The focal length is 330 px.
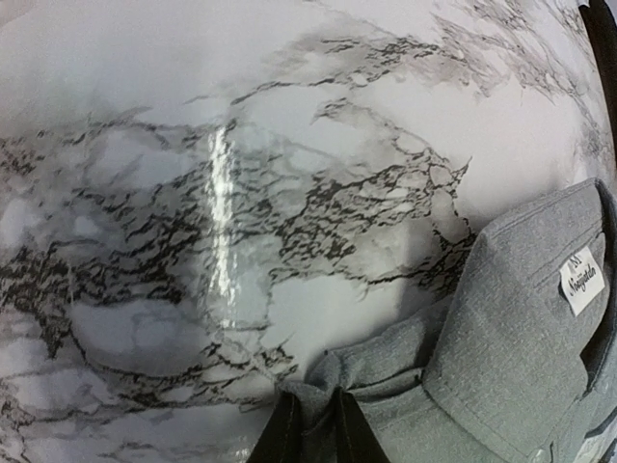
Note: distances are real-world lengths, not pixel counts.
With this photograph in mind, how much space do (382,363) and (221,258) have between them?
0.064 m

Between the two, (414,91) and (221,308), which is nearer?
(221,308)

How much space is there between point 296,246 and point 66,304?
0.070m

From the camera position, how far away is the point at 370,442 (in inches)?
2.51

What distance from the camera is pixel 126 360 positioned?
7.7 cm

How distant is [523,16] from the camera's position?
0.160 metres

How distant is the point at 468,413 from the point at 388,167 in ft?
0.332

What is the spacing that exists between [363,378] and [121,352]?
7.7 cm

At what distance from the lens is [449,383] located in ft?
0.344

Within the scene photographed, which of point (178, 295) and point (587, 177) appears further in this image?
point (587, 177)

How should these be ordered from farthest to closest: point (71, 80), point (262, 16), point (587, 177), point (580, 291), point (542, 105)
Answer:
point (587, 177) → point (542, 105) → point (580, 291) → point (262, 16) → point (71, 80)

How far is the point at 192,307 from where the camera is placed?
85 millimetres

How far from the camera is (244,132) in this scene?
90 millimetres

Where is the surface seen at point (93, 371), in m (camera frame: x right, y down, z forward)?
(-0.063, 0.038, 0.073)

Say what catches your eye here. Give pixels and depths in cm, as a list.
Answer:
- white neck label (582, 278): 11.4 cm

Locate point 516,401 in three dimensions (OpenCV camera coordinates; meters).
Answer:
(0.087, 0.070, 0.109)

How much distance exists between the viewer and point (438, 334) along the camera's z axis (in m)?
0.112

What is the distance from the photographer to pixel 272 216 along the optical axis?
0.094 meters
